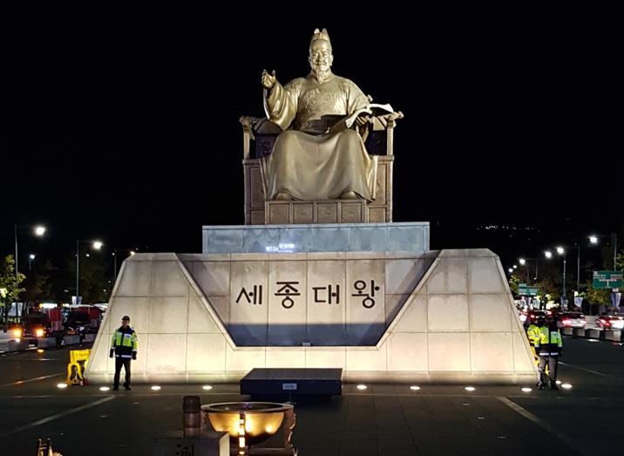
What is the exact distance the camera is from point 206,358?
15203 mm

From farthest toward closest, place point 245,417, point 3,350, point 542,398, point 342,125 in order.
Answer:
1. point 3,350
2. point 342,125
3. point 542,398
4. point 245,417

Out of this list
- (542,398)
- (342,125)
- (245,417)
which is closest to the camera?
(245,417)

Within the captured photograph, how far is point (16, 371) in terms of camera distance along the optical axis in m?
19.3

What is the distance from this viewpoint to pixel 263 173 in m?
18.3

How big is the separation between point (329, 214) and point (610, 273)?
30.2m

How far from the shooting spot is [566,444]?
30.6 feet

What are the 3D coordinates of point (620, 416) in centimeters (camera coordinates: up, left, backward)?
(-245, -401, -1162)

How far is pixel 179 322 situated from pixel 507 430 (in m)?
6.95

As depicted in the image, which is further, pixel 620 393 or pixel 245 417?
pixel 620 393

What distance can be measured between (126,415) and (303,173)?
7.52m

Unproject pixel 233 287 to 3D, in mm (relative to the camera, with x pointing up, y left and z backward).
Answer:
(-1066, 1418, -16031)

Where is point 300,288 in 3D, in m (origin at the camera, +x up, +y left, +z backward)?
(-1.07, 0.21, -15.87)

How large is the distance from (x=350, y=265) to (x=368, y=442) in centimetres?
673

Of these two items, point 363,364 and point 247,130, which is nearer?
point 363,364

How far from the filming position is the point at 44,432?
33.5 feet

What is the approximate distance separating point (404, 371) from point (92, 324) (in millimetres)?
28232

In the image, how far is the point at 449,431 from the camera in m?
10.2

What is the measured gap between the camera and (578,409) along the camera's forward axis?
484 inches

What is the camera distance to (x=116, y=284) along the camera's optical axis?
51.8 feet

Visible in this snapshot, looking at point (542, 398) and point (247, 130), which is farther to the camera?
point (247, 130)

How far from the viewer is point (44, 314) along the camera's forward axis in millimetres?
38281

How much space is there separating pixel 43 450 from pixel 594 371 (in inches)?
607
